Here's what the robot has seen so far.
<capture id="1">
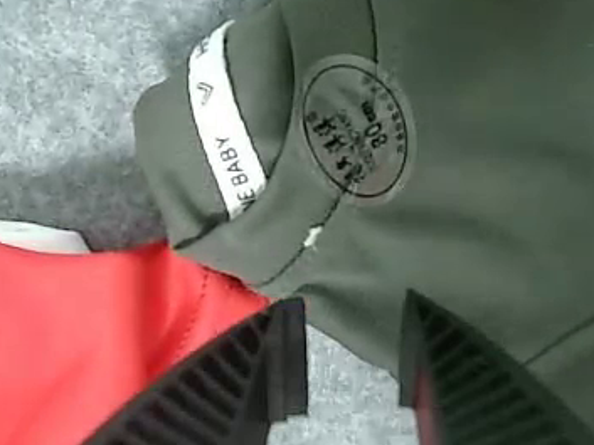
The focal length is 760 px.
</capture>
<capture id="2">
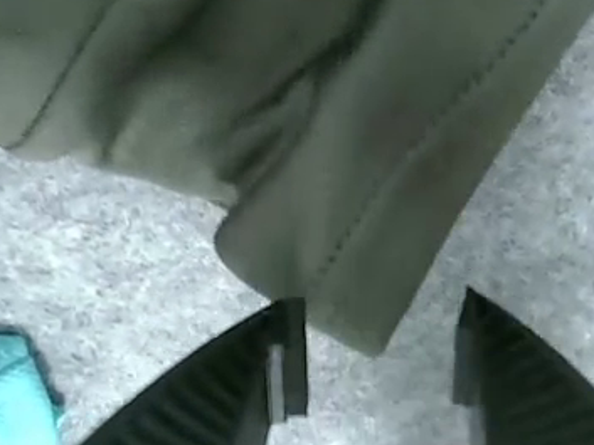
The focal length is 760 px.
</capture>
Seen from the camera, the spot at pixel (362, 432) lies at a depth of 8.4 in.
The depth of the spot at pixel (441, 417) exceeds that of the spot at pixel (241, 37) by 2.8 in.
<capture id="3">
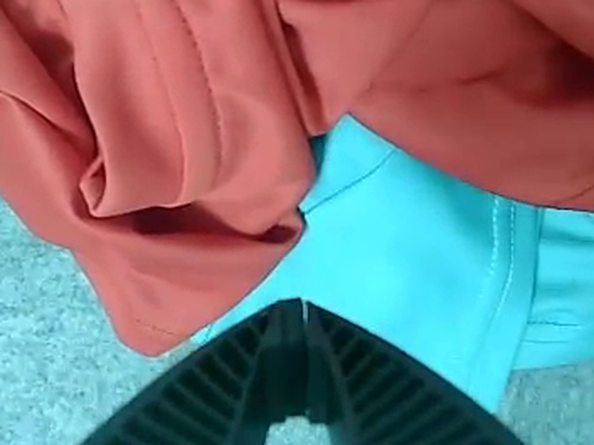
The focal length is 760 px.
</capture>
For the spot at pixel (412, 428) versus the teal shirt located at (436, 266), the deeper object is the teal shirt located at (436, 266).
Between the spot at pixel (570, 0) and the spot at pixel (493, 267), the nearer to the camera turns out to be the spot at pixel (570, 0).
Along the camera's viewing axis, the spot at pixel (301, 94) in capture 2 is 5.5 in out.
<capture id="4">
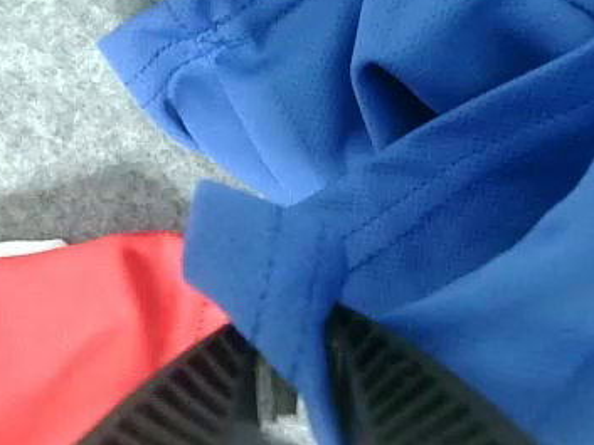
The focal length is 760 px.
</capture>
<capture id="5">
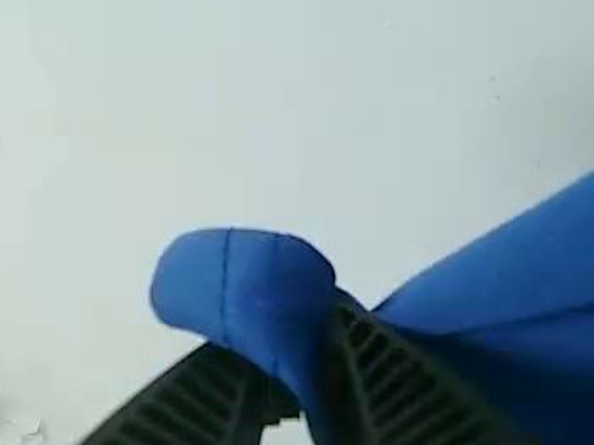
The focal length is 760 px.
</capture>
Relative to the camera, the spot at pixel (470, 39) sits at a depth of 16.4 in.
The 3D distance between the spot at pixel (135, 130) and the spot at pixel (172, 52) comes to 2.0 in.
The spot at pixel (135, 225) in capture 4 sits 8.0 in from the camera.
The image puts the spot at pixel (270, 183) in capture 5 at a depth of 17.8 in.
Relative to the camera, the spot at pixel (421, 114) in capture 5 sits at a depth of 17.2 in.
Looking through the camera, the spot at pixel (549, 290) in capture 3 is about 8.9 in away.
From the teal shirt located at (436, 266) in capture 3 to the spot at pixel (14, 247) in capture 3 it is 5.8 in.
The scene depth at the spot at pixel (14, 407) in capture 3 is 11.0 in.
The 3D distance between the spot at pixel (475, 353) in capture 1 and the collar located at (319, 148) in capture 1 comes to 2.6 in.
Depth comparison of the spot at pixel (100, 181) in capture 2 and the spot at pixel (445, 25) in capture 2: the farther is the spot at pixel (100, 181) in capture 2.
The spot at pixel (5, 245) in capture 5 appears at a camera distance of 18.0 in.
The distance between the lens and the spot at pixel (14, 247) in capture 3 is 10.6 in.
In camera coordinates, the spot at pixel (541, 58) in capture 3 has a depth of 7.1 in.
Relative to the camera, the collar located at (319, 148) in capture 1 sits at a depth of 6.5 in.
